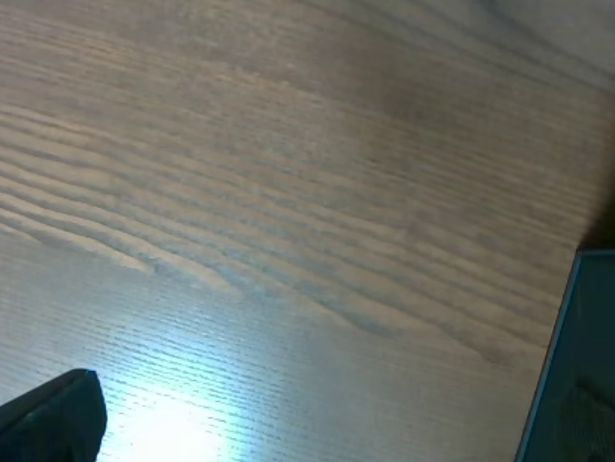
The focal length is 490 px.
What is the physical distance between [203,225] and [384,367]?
0.149 metres

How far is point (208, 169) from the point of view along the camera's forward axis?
12.55 inches

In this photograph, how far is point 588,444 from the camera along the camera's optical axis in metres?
0.083

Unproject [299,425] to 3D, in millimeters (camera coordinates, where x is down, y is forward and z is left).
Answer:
(124, 312, 5)

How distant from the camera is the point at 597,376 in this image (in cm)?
26.2

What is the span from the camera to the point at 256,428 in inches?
12.28

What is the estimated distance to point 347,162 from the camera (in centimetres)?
31.9

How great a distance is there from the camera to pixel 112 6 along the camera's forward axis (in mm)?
323

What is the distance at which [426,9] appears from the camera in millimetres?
324

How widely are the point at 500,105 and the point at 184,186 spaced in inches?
8.56

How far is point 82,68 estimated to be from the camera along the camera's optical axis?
322 millimetres

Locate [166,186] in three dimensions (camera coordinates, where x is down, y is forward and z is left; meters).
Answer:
(-0.029, 0.318, 0.091)

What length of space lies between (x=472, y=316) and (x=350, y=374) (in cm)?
8.9

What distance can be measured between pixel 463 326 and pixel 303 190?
137 millimetres

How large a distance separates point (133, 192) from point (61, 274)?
0.069 metres

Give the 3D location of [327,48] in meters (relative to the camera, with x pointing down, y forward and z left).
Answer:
(-0.122, 0.322, -0.014)

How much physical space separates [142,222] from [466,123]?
0.731 ft

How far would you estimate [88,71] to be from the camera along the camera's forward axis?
0.321 metres
